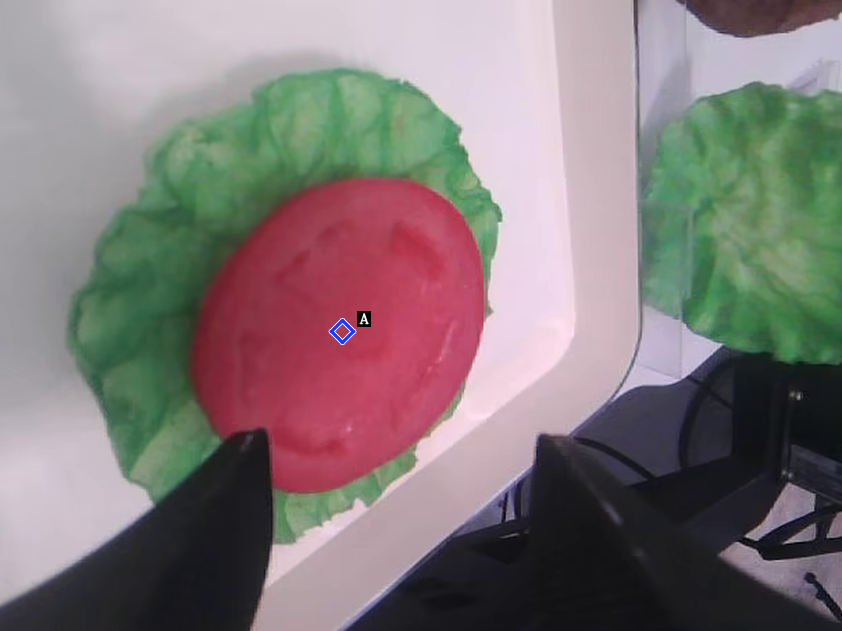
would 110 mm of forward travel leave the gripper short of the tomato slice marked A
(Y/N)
N

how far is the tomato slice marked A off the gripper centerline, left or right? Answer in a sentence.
To be in line with the tomato slice marked A, the fingertips should slide 14 mm to the left.

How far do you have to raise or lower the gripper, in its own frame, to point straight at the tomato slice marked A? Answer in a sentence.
The up/down offset of the tomato slice marked A from the tool axis, in the gripper frame, is 4 mm up.

